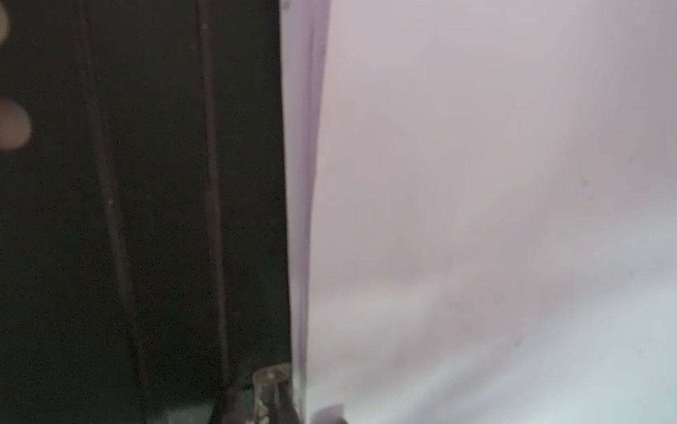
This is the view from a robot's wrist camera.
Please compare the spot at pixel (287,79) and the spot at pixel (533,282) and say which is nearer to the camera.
the spot at pixel (287,79)
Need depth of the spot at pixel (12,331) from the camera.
64 millimeters
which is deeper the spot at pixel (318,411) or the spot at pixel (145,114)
the spot at pixel (318,411)
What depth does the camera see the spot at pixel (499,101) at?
98 millimeters
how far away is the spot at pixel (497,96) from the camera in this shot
97 millimeters
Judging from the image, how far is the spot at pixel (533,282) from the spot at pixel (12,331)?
129 millimeters
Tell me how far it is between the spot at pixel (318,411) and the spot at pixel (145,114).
83 millimeters
